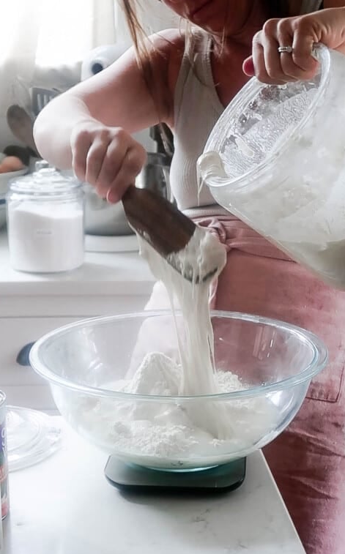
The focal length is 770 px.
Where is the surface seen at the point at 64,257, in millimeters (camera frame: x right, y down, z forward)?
(-215, -38, 1531)

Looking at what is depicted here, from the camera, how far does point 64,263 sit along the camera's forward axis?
1.53 meters

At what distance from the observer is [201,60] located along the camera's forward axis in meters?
1.21

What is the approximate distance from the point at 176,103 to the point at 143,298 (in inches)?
17.5

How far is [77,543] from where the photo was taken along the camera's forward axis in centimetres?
68

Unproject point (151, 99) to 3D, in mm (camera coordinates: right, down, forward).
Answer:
(-35, -295, 1269)

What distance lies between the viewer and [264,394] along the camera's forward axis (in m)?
0.71

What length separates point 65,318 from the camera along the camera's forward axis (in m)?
1.53

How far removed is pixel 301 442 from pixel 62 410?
0.41m

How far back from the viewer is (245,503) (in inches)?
29.2

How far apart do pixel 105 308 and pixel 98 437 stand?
2.53 feet

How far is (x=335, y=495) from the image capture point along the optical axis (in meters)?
1.06

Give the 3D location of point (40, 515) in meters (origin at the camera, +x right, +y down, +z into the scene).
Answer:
(-0.12, 0.22, 0.73)

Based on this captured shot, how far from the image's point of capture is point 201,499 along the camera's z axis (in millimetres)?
751

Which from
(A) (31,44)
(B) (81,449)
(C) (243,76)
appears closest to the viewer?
(B) (81,449)

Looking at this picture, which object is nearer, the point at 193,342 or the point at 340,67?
the point at 340,67

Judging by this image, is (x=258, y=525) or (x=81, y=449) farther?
(x=81, y=449)

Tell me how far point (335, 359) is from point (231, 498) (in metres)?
0.38

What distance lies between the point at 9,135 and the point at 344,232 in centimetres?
143

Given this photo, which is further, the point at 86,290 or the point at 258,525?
the point at 86,290

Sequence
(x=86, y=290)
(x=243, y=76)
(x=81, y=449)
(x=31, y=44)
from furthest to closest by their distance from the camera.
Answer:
(x=31, y=44) → (x=86, y=290) → (x=243, y=76) → (x=81, y=449)

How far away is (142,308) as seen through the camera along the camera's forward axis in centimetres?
154

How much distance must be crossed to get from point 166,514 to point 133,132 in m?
0.79
